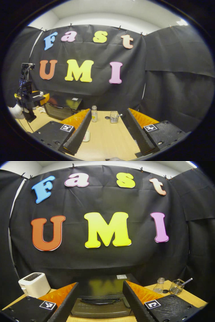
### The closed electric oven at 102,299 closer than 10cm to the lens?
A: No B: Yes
A

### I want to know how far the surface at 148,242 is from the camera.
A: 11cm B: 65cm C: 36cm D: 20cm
B

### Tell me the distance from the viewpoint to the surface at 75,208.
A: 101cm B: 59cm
B

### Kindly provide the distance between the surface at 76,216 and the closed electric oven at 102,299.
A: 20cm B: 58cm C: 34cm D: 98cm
B

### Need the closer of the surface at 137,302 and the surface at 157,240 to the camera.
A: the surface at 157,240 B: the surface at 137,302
B

